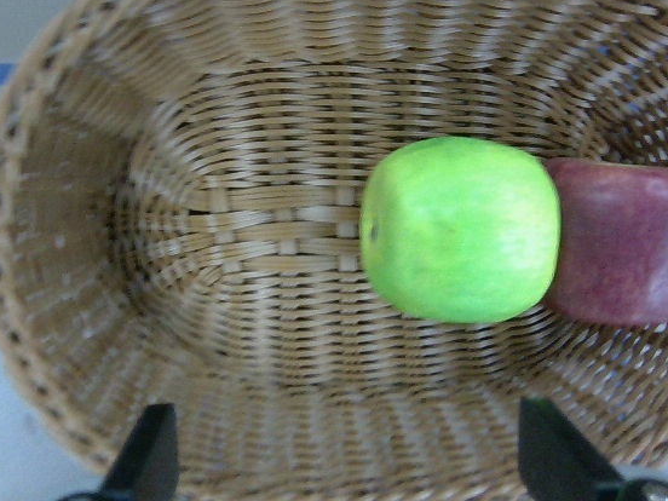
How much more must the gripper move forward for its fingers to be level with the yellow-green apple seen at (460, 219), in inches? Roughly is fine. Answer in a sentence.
Counting only the direction the gripper points, the yellow-green apple seen at (460, 219) is ahead of the jaw tips by 2 in.

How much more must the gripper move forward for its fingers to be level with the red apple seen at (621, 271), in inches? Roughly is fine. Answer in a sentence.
Counting only the direction the gripper points, the red apple seen at (621, 271) is ahead of the jaw tips by 3 in.

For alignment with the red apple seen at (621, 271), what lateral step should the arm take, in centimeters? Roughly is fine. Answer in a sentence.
For the fingers to line up with the red apple seen at (621, 271), the hand should shift 12 cm right.

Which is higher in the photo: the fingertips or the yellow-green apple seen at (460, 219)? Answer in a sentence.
The yellow-green apple seen at (460, 219) is higher in the photo.

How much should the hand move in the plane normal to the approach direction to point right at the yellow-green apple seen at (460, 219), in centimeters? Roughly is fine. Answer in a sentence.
The alignment correction needed for the yellow-green apple seen at (460, 219) in the gripper's own frame is 5 cm right and 5 cm up.

